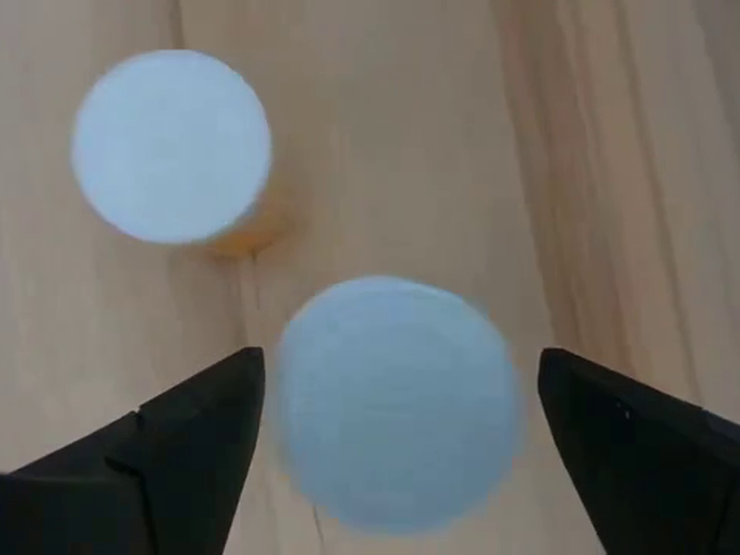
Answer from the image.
How far must the end effector travel sideways and vertically to aim directly at the white cap seen at (170, 133), in inches? Positive means left and up.
Answer: [+2.1, +1.9]
How far ahead along the tool axis is the white cap seen at (170, 133) from the TCP, in inches?
Answer: 0.9
